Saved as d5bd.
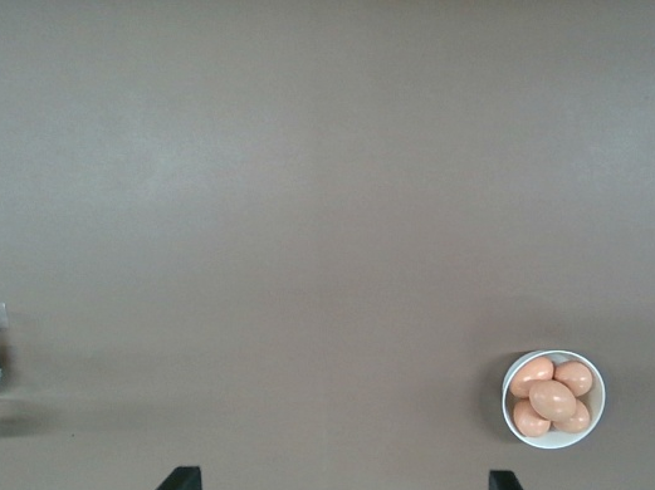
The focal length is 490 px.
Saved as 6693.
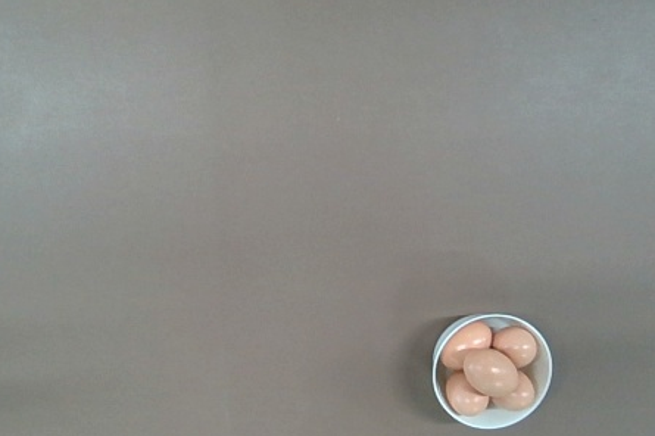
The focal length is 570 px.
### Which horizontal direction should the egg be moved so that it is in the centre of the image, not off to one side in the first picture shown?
left

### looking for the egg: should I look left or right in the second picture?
right

